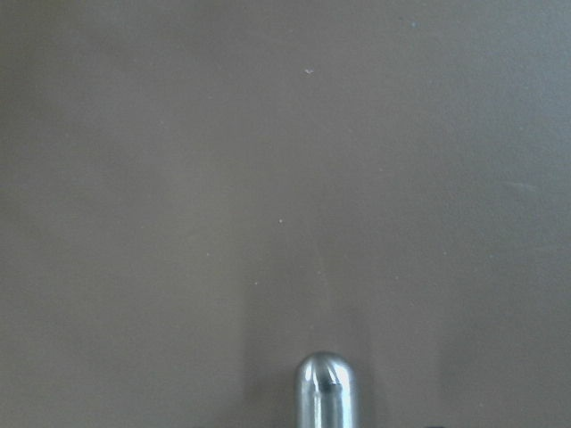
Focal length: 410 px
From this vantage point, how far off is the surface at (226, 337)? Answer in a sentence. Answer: It's about 17 centimetres away.
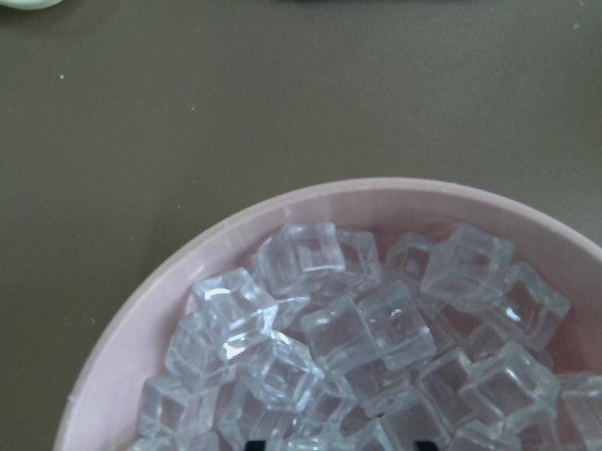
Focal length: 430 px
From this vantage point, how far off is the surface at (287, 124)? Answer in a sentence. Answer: It's about 23 centimetres away.
